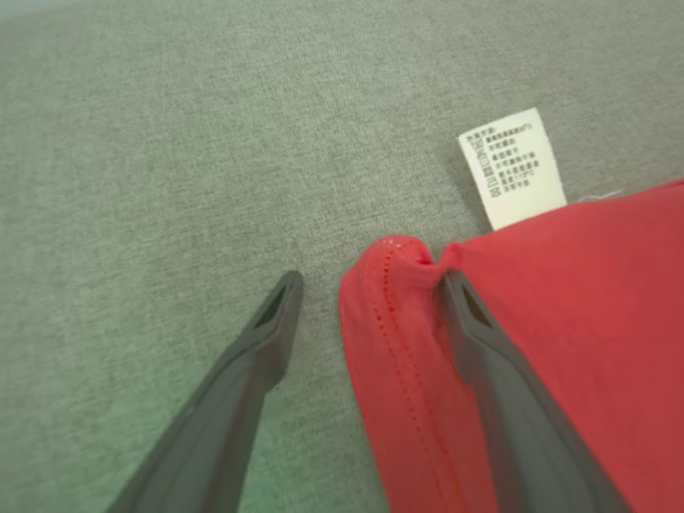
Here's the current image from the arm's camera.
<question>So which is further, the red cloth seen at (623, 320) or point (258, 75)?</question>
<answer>The farther one is point (258, 75).</answer>
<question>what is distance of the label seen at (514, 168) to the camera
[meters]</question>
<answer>That's 0.104 meters.</answer>
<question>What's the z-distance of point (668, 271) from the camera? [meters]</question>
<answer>Somewhere near 0.097 meters.</answer>
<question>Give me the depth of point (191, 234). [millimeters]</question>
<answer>Estimated at 104 millimeters.</answer>
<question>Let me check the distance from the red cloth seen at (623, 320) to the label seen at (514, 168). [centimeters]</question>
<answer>Looks like 5.6 centimeters.</answer>
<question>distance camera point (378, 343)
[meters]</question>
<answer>Roughly 0.092 meters from the viewpoint.</answer>
